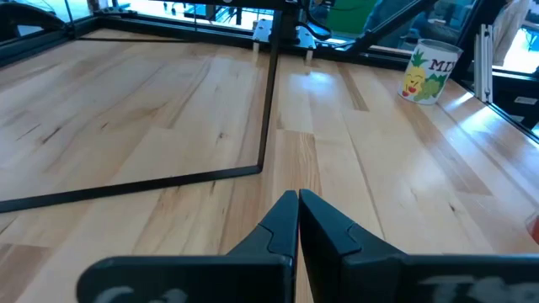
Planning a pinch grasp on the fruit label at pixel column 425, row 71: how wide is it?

about 6.1cm

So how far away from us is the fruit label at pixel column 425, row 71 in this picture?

about 40.2cm

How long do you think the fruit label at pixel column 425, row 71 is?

about 9.4cm

